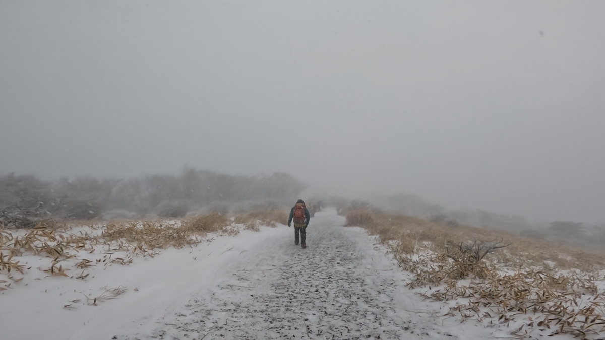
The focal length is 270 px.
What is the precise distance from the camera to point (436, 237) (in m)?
10.7

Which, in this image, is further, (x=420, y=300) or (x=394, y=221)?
(x=394, y=221)

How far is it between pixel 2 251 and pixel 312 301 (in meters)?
5.11

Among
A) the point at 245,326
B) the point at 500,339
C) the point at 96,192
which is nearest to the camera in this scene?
the point at 500,339

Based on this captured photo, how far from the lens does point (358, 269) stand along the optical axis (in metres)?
7.34

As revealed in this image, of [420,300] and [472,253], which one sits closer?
[420,300]

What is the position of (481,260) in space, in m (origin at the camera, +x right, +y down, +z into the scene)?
(3.76, 1.91, 5.58)

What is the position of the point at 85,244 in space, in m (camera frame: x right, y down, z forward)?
(-4.50, 1.54, 5.50)

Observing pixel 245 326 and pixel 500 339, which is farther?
pixel 245 326

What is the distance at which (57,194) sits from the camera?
502 inches

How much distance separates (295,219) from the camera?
1070cm

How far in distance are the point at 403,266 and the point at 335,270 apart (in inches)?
69.4

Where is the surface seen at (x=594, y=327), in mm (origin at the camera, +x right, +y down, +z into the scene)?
(3319, 1796, 3016)

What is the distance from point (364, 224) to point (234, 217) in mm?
8369

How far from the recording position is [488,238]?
13.2m

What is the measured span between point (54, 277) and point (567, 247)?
781 inches

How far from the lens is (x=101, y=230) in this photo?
8.11 meters

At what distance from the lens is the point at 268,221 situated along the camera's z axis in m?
16.9

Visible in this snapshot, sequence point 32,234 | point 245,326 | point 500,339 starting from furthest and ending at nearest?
point 32,234 > point 245,326 > point 500,339

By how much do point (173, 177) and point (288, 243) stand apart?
26042 millimetres

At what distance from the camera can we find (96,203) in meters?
14.0

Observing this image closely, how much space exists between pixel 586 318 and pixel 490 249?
2931 mm

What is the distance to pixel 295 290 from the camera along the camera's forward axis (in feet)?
18.2
